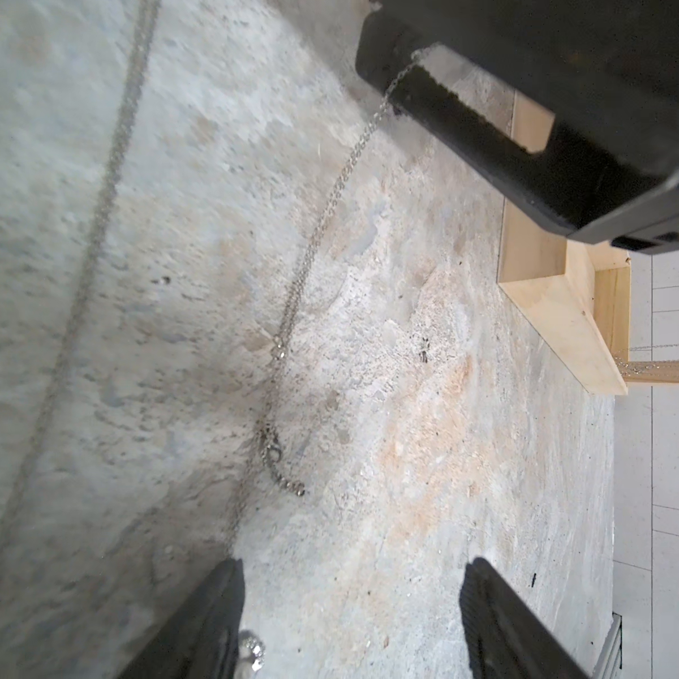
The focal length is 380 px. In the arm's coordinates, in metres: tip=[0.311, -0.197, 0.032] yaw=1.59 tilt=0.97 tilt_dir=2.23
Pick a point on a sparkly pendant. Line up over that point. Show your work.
Sparkly pendant: at (252, 649)
Where the gripper would land: (287, 543)
Gap right in the image ≈ -0.012 m
Gap up in the image ≈ -0.023 m
Image right, in the arm's axes = (cos(yaw), sin(yaw)) = (cos(1.59), sin(1.59)) = (-0.019, 1.000)
Image up, in the arm's axes = (-sin(yaw), cos(yaw)) = (-1.000, -0.019)
Move = gap right × image right + gap up × image up = -0.012 × (-0.019, 1.000) + (-0.023) × (-1.000, -0.019) = (0.023, -0.012) m
New position = tip + move = (0.311, -0.197) + (0.023, -0.012) = (0.334, -0.209) m
Distance to move = √(0.023² + (-0.012)²) = 0.026 m
Already lined up (within 0.02 m)? 0.026 ≥ 0.02, so no
